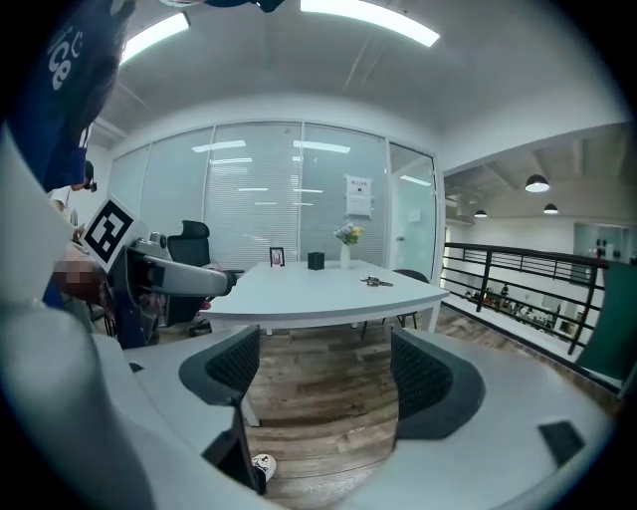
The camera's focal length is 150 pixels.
<question>distance from camera to the clip at <377, 282>? (in cm) Digits only.</question>
<answer>69.0</answer>
<question>In this picture, how far from the camera is the spot at <315, 387>? (in cm) Digits only.</question>
<answer>80.8</answer>
<question>Please tell me the depth of the spot at <431, 270> as seen from the camera. (in cm) Digits only.</question>
<answer>205.1</answer>
